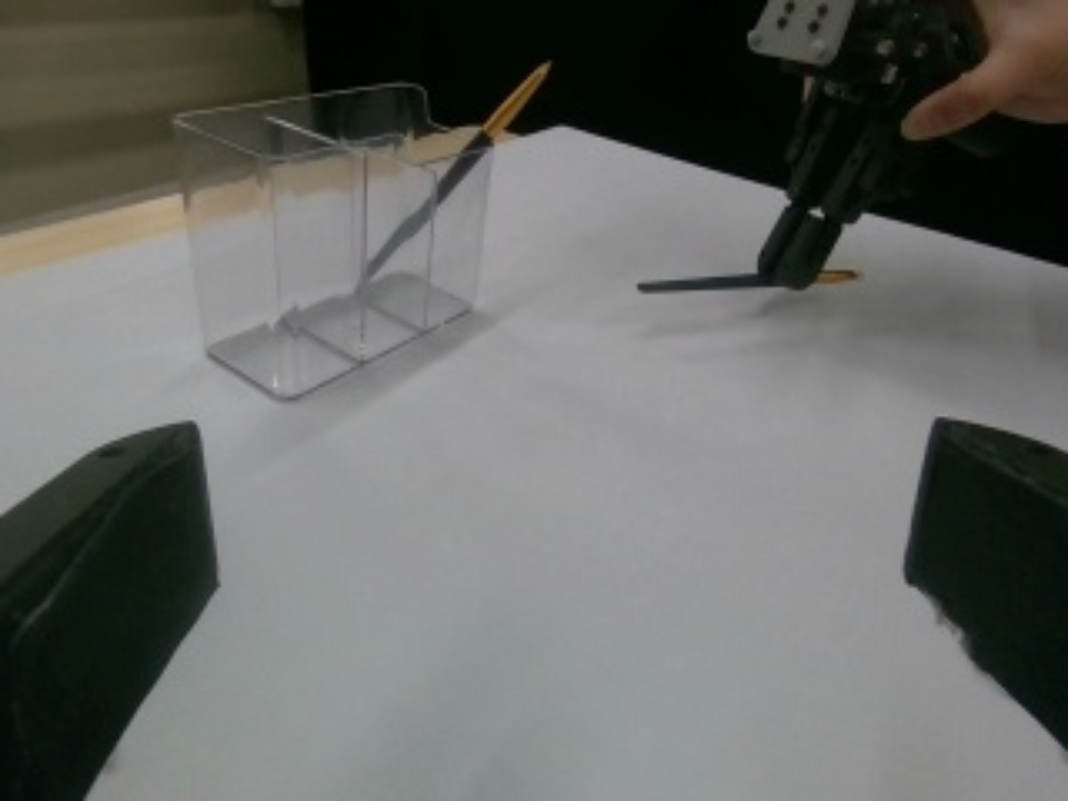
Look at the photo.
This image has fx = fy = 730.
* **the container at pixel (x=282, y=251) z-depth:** 26 cm.
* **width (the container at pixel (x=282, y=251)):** 13 cm.
